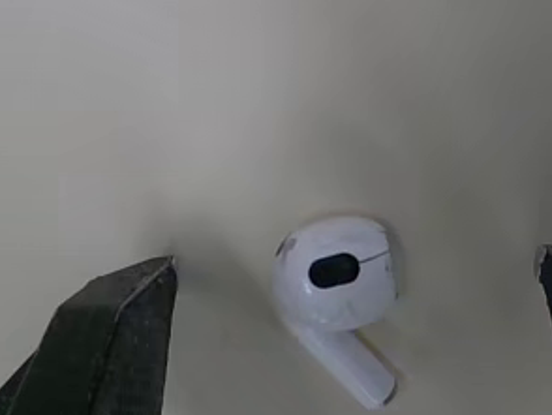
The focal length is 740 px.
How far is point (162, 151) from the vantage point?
99 mm

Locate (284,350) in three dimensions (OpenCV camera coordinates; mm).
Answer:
(1, 21, 108)

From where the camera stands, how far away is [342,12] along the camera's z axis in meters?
0.092

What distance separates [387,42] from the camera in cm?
9.3

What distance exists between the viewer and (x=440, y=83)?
95 millimetres

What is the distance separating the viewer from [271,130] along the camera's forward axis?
97mm

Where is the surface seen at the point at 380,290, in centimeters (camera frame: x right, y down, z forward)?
(1.4, 1.1, 10.0)

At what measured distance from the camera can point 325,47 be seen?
94 mm

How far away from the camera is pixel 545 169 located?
0.321 feet

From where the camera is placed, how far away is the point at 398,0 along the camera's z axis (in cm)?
9.2

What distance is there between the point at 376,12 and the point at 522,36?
0.019 metres

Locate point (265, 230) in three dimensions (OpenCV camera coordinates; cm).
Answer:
(-0.1, 0.3, 10.2)

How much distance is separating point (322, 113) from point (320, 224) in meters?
0.015

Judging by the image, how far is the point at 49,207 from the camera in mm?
102

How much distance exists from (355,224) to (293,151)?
0.043 feet

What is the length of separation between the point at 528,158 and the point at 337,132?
26 millimetres

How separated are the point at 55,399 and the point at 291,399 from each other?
5.0 cm
